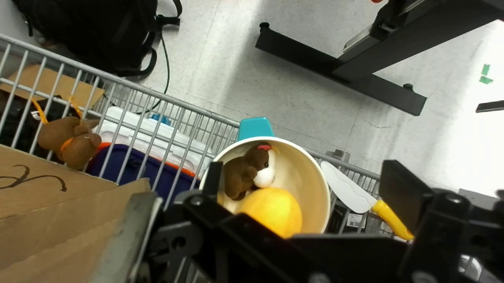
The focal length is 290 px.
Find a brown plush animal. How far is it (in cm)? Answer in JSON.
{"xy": [240, 177], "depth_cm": 28.1}
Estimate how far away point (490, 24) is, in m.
1.09
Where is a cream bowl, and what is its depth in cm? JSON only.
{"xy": [309, 177], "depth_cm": 28.3}
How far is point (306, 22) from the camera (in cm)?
103.6
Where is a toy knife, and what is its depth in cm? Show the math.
Position in the image: (350, 193)
Edges: (358, 213), (371, 194)
Size in the image = √((371 - 358)² + (213 - 194)²) = 23 px
Actual size ≈ 2.5 cm
Distance from the camera = focal length · actual size / size in the image = 290 · 2.5 / 23 = 31.5 cm
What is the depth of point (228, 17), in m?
1.03
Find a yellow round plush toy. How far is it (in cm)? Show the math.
Position in the image: (273, 212)
Edges: (248, 194), (302, 223)
Size in the image = √((302 - 248)² + (223 - 194)²) = 61 px
Actual size ≈ 5.9 cm
Distance from the camera = focal length · actual size / size in the image = 290 · 5.9 / 61 = 28.0 cm
